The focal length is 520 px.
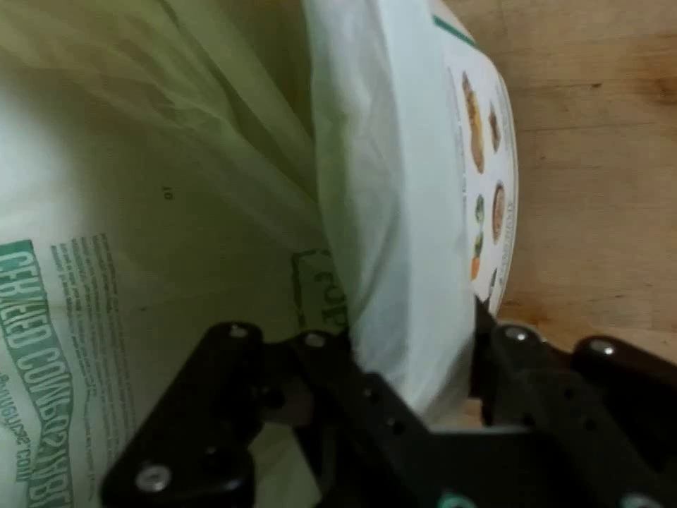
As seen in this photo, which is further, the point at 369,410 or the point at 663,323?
the point at 663,323

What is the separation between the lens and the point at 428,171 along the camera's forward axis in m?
0.120

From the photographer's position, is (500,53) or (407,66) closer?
(407,66)

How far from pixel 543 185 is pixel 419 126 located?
22.4 centimetres

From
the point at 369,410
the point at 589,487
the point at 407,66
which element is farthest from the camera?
the point at 407,66

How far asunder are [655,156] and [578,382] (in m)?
0.242

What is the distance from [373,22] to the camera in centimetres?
11.1

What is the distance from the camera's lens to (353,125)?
0.376 feet

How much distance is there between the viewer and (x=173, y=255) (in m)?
0.198

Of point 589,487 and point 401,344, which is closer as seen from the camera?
point 589,487

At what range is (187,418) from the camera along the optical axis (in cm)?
9.5

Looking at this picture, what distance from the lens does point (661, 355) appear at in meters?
0.304

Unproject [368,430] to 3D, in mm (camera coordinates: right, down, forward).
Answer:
(5, 30, 88)

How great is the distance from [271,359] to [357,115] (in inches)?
2.26

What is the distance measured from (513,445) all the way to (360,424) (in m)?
0.028

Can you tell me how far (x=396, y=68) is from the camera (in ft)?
0.375

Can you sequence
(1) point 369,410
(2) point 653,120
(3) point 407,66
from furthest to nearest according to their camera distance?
(2) point 653,120
(3) point 407,66
(1) point 369,410

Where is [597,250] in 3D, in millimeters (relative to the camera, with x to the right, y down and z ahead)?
(153, -2, 310)

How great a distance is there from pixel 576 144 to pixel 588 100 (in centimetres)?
2.5

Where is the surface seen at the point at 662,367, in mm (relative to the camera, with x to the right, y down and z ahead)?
(70, 25, 115)

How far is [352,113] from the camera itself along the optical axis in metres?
0.114

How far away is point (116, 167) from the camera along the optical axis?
7.44 inches

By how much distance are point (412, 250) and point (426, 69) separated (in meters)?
0.042
